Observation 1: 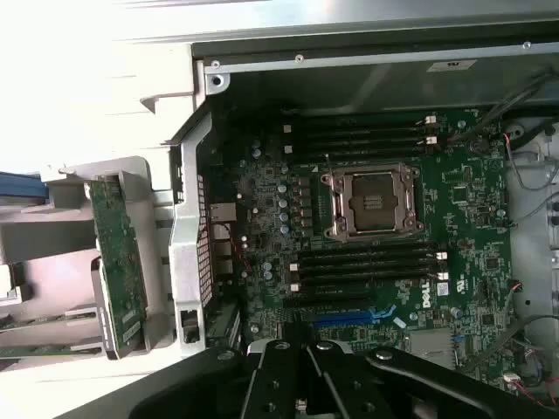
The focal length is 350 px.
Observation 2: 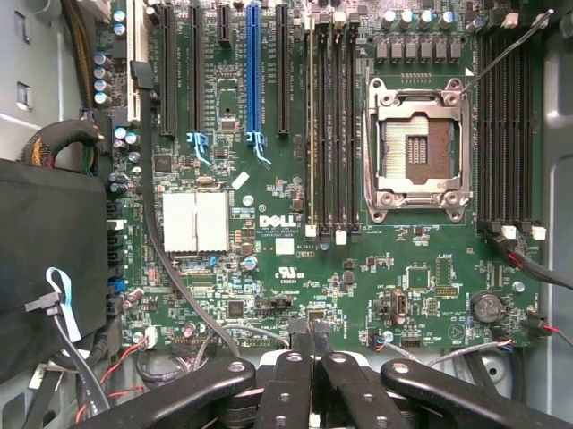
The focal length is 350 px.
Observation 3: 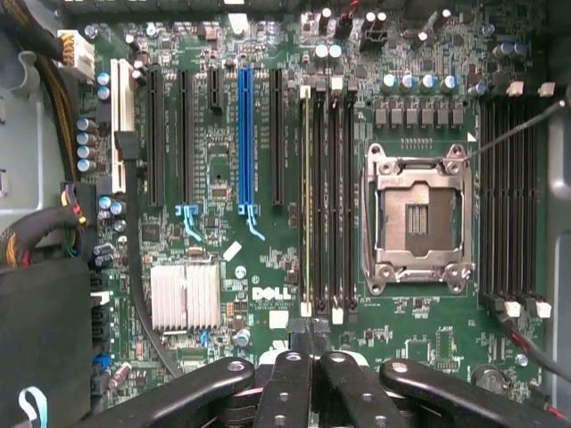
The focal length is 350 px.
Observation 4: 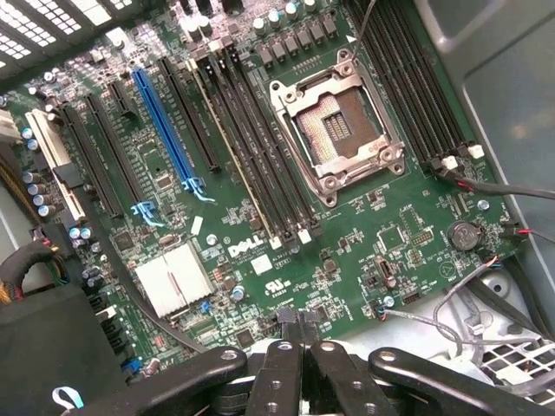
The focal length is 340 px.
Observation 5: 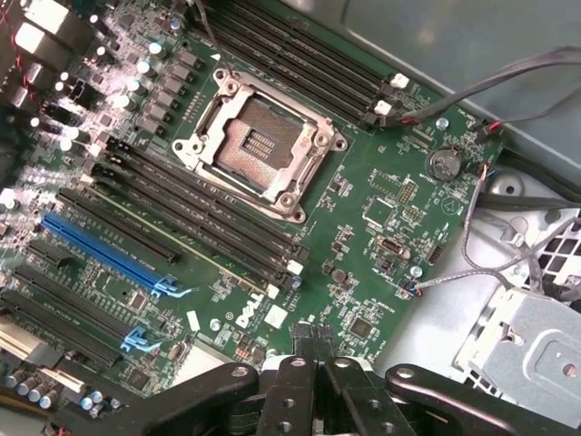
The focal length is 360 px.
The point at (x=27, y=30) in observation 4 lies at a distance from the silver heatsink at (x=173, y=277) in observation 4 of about 19.6 centimetres.
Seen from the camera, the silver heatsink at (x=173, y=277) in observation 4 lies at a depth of 25.1 centimetres.
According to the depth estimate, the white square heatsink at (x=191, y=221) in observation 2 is 25.0 centimetres from the camera.
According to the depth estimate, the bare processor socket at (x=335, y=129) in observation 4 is 25.5 centimetres from the camera.
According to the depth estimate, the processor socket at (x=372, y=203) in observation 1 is 35.2 centimetres from the camera.
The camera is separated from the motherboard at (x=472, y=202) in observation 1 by 35.6 centimetres.
